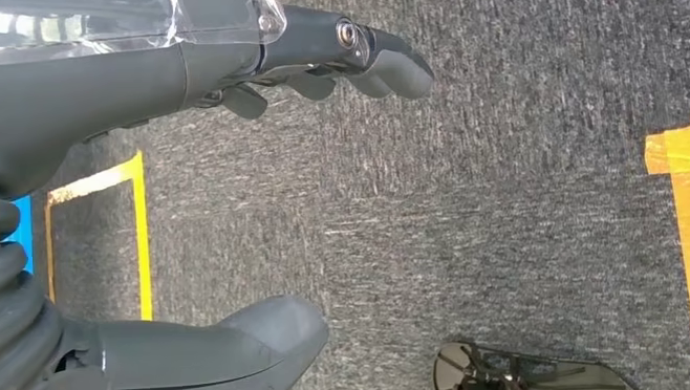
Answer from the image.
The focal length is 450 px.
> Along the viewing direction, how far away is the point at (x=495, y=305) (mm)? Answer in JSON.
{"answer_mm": 413}
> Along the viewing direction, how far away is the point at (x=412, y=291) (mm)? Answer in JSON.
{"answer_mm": 452}
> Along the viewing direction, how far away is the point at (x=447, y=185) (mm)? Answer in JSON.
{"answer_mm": 437}
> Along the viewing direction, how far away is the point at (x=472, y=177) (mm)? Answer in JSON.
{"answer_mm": 426}
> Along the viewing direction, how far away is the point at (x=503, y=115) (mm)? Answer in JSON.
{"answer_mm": 413}
